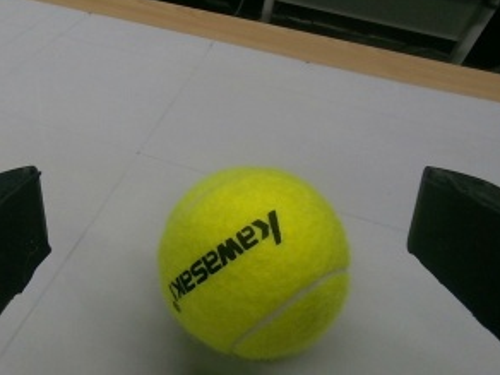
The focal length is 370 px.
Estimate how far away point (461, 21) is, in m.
1.303
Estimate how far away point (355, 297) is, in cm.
16.5
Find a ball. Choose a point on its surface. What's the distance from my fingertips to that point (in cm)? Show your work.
Where the fingertips would meet: at (225, 191), depth ≈ 11.2 cm
Ball: at (254, 261), depth ≈ 10.5 cm
Forward = object depth - fingertip depth = 10.5 - 11.2 = -0.7 cm
Right of the fingertips ≈ 0.8 cm
Down from the fingertips ≈ 1.9 cm
Distance = √(forward² + right² + down²) = √((-0.7)² + 0.8² + 1.9²) = 2.2 cm
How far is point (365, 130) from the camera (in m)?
0.248
